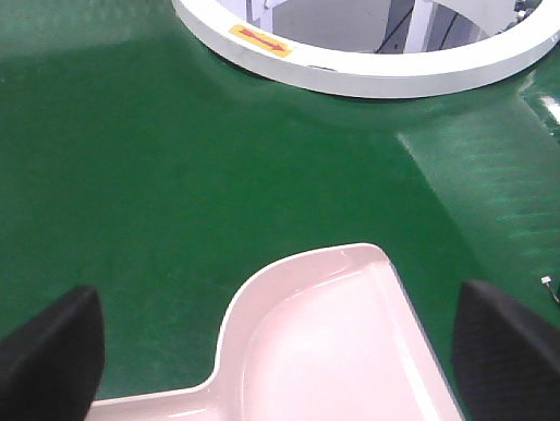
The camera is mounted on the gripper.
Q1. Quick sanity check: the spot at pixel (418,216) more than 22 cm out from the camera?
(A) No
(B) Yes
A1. (B) Yes

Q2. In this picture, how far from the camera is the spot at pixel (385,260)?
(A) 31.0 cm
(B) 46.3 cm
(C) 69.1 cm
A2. (B) 46.3 cm

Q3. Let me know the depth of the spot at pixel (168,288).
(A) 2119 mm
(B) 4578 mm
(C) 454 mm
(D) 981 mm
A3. (C) 454 mm

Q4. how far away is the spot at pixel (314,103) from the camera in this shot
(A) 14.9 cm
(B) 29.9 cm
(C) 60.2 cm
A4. (C) 60.2 cm

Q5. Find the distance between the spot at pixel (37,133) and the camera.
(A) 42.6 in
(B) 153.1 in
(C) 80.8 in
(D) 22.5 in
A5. (D) 22.5 in

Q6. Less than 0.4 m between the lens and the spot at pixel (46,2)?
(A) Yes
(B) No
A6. (B) No

